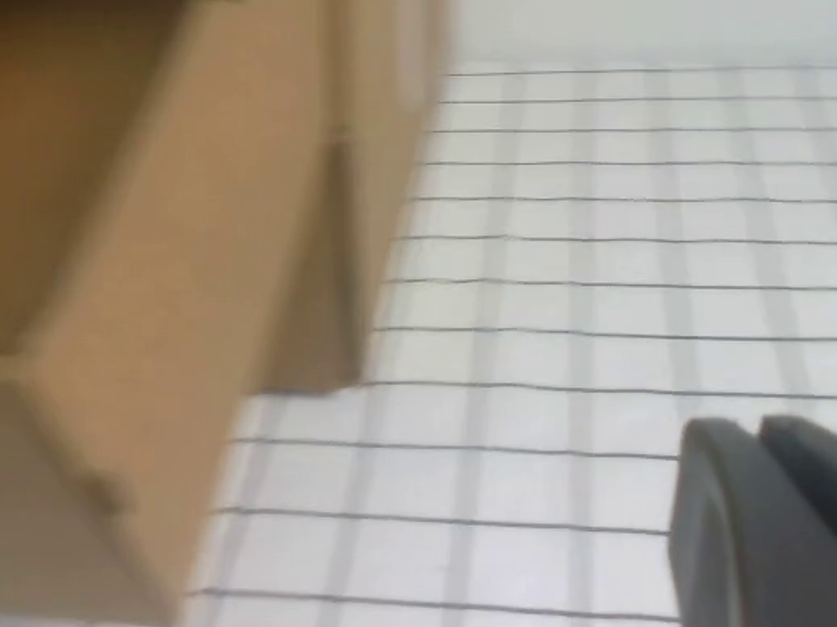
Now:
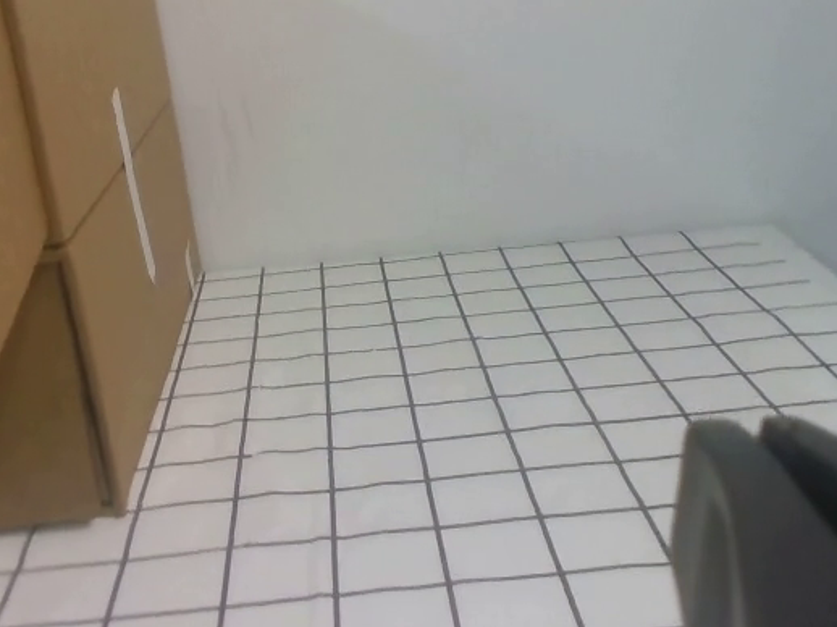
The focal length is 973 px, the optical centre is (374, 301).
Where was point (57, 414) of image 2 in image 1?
[306, 292]
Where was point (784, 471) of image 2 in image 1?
on the gripper
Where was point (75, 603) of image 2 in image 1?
[320, 485]
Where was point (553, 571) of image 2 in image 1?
hidden
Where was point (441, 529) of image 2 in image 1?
hidden
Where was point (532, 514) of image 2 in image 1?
hidden
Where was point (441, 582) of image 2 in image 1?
hidden
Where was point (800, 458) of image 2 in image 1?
on the gripper
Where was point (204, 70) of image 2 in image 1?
out of view
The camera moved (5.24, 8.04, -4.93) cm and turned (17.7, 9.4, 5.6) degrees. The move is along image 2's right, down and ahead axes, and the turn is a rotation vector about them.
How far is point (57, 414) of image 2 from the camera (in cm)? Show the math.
In image 1: (306, 292)
Lens distortion: small
Corrected for the turn = (306, 292) rotated by (-17.7, -9.4, -5.6) degrees = (149, 621)
Parallax in y = 621 − 414 = 207 px
Pixels from centre = 621 − 301 = 320 px
Depth = (focal length × move down − pixels from centre × move ahead) ÷ parallax = (973 × 8.04 − 320 × (-4.93)) ÷ 207 = (7822.92 − (-1577.6)) ÷ 207 = 9400.52 ÷ 207 = 45.4 cm
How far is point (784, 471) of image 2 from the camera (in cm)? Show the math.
In image 1: it moves with the camera, so can't triangulate
Estimated depth ≈ 8.8 cm
